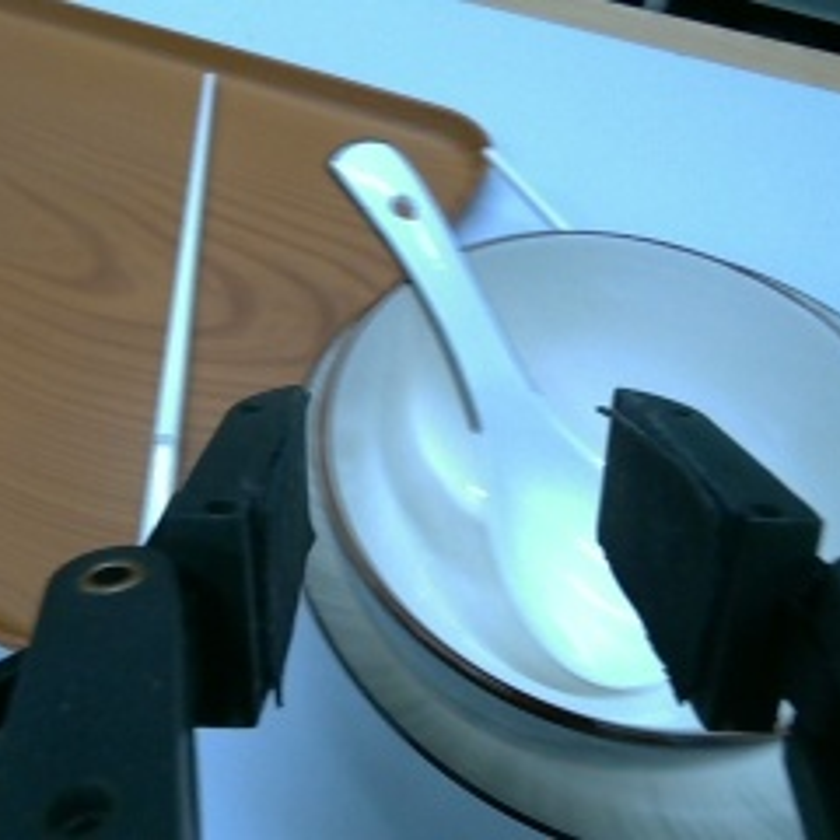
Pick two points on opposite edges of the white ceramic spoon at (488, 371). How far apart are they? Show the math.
True size ≈ 12.5 cm
Edge pixels: (397, 152), (620, 689)
Apparent size = √((620 − 397)² + (689 − 152)²) = 581 px
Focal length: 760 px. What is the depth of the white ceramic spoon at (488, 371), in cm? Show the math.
Distance = focal length × true size ÷ apparent size = 760 × 12.5 ÷ 581 = 16.4 cm
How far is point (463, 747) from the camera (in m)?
0.146
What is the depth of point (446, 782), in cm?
17.3
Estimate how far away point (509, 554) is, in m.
0.164
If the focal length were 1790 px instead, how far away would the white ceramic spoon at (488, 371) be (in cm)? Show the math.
Distance = focal length × true size ÷ apparent size = 1790 × 12.5 ÷ 581 = 38.5 cm
